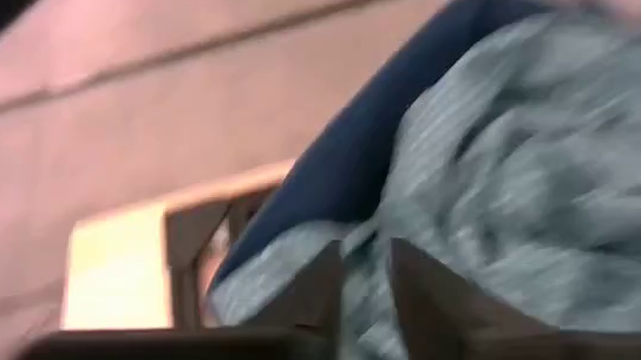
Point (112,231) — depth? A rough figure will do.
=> Around 15 in
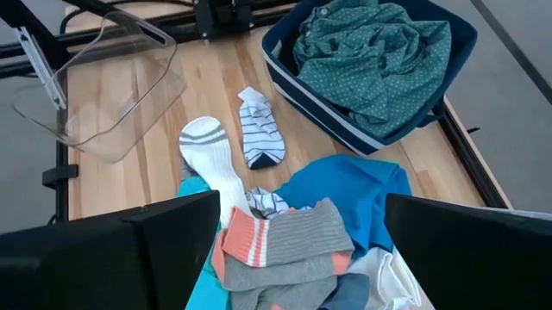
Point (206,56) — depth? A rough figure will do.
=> Around 25 in
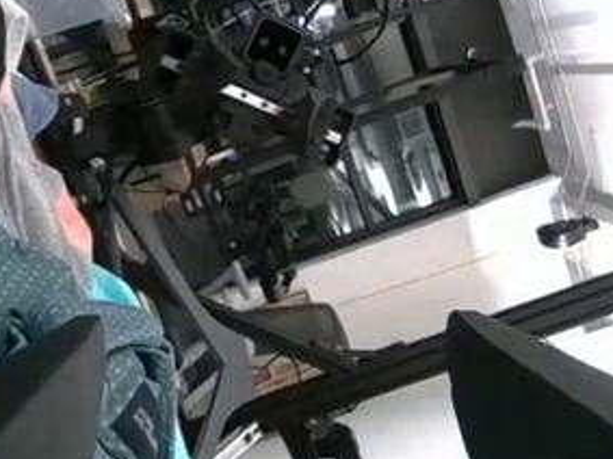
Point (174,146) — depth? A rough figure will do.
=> Around 29 in
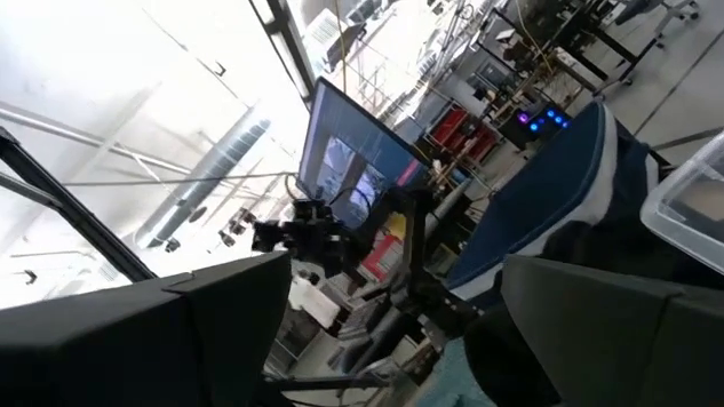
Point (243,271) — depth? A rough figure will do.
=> Around 3 in
